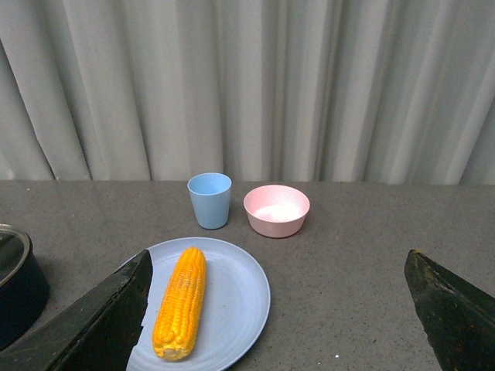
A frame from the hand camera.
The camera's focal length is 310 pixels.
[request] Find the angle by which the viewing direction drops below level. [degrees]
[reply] Around 30°
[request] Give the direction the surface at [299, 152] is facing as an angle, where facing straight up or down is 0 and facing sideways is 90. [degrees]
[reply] Around 89°
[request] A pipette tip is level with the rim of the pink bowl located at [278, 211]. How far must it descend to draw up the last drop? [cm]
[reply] Around 4.1 cm
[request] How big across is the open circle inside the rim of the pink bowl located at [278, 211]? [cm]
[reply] Around 11.1 cm
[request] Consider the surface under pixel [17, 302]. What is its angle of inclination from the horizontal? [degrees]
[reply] Around 85°
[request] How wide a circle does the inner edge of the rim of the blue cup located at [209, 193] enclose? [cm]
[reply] Around 7.1 cm
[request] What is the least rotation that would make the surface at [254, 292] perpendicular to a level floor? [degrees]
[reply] Around 61°
